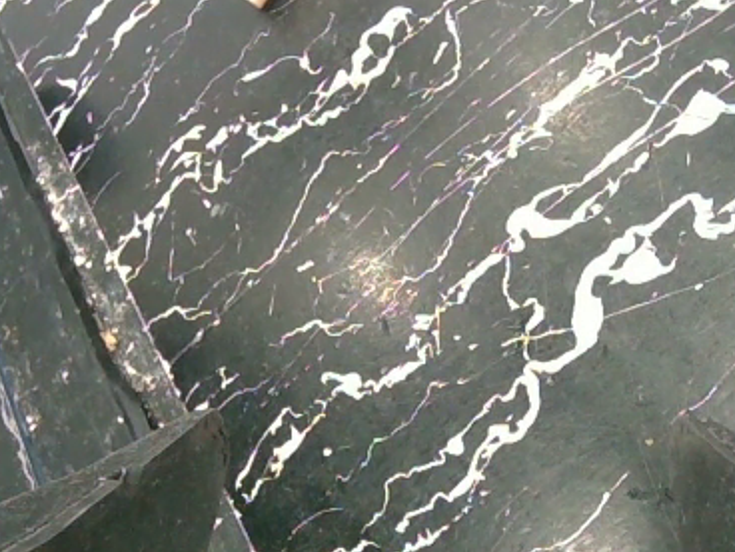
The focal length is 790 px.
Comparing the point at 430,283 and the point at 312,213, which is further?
the point at 312,213

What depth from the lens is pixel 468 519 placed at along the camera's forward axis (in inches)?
11.34

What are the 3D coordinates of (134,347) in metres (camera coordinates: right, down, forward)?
(-0.119, 0.037, 0.416)

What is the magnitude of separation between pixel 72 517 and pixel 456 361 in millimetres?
226

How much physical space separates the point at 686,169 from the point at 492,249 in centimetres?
8.1

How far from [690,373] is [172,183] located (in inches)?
11.25

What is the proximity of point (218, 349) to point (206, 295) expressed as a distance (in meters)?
0.030

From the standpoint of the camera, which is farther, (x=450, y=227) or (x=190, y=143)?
(x=190, y=143)

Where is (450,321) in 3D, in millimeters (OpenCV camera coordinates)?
(34, 18, 317)

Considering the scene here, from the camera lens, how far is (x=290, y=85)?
0.405 meters

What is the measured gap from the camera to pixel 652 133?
29.4cm

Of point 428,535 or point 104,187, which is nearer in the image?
point 428,535

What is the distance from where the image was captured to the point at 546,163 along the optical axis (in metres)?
0.314

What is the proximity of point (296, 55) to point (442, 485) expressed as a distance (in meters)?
0.231

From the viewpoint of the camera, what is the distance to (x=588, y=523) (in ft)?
0.865

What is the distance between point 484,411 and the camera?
29.8 cm

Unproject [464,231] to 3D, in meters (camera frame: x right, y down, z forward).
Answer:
(0.041, -0.018, 0.325)

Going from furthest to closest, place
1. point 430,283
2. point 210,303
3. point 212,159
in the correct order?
point 212,159
point 210,303
point 430,283

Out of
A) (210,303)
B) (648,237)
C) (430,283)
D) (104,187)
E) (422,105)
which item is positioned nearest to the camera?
(648,237)

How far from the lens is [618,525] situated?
0.846 feet

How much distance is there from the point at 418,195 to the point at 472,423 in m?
0.104

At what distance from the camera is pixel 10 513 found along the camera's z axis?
9.8 cm

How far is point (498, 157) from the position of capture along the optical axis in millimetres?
327
